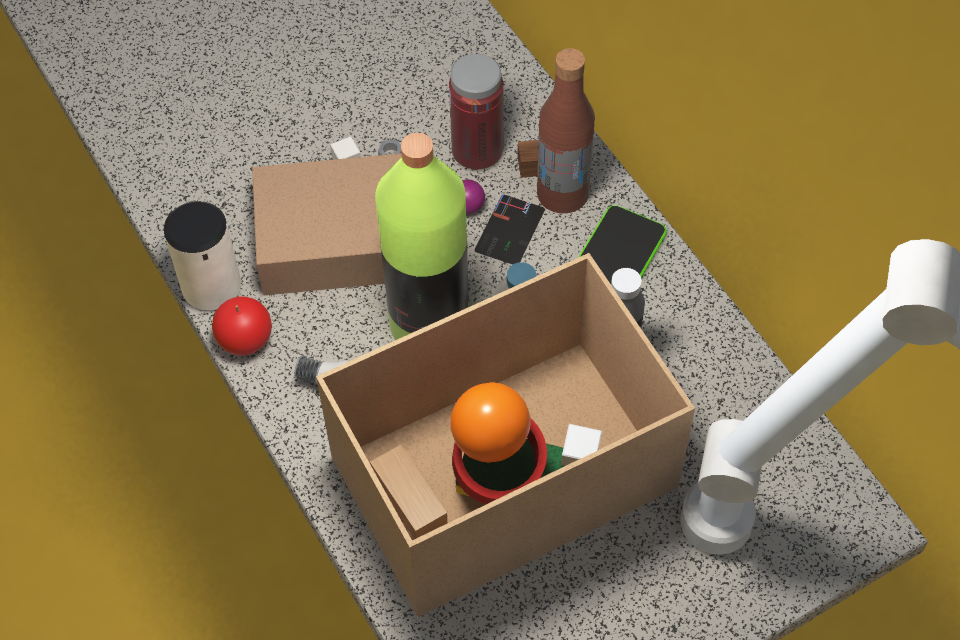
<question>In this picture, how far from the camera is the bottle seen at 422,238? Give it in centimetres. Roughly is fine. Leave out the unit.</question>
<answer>157</answer>
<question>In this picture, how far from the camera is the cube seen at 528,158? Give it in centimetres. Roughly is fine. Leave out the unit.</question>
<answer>186</answer>
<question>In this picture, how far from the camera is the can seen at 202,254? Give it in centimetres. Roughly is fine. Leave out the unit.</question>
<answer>169</answer>
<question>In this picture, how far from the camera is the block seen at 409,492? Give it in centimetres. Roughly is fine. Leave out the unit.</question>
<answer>163</answer>
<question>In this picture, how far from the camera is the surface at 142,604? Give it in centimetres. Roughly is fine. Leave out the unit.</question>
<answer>238</answer>
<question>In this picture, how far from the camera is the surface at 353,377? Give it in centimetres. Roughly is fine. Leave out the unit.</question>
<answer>157</answer>
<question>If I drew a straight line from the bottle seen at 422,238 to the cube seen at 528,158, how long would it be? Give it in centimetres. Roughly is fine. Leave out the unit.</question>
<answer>33</answer>
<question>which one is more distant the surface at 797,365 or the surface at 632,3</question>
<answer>surface at 632,3</answer>
